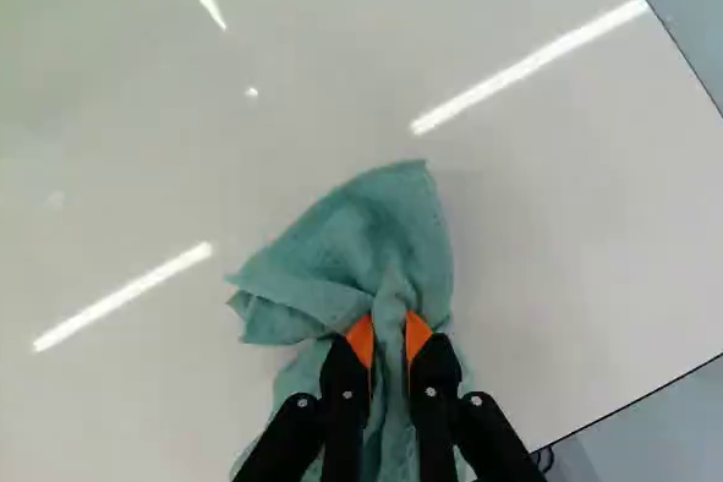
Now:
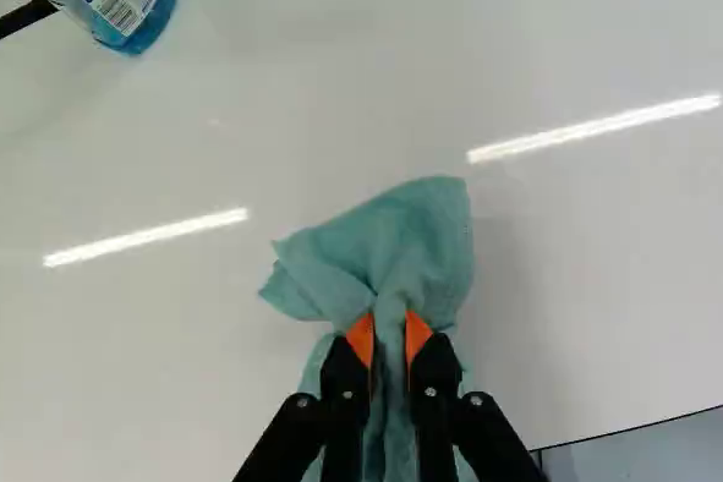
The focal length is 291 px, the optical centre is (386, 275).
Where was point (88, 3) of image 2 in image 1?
out of view
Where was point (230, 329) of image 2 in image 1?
[57, 461]
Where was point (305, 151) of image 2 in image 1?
[71, 247]
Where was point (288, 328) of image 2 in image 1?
[107, 449]
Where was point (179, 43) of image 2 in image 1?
out of view
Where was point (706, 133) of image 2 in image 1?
[506, 100]
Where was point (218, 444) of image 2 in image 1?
out of view
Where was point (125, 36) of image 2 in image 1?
out of view
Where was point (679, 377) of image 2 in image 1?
[532, 403]
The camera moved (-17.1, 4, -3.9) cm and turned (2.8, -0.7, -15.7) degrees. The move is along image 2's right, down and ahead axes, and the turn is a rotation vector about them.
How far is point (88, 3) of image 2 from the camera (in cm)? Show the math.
Match in image 1: out of view, so can't triangulate
Estimated depth ≈ 25.2 cm
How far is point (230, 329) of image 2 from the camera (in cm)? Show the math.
Match in image 1: (57, 461)
Lens distortion: too large to triangulate
Estimated depth ≈ 27.9 cm
